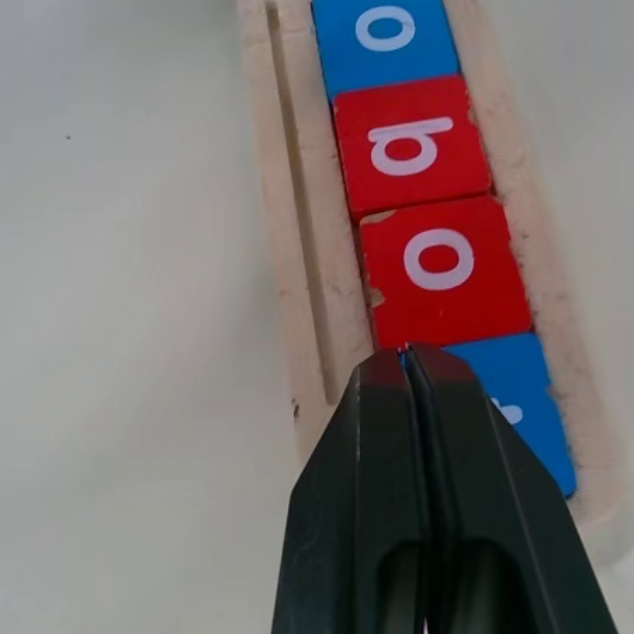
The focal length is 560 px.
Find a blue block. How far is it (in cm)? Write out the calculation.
Position in the image: (406, 37)
Edge pixels: (320, 47), (446, 19)
Size in the image = √((446 − 320)² + (47 − 19)²) = 129 px
Actual size ≈ 2.9 cm
Depth = focal length × actual size / size in the image = 560 × 2.9 / 129 = 12.6 cm
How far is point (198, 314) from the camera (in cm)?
13.9
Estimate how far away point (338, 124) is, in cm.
12.1
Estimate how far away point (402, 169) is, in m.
0.114
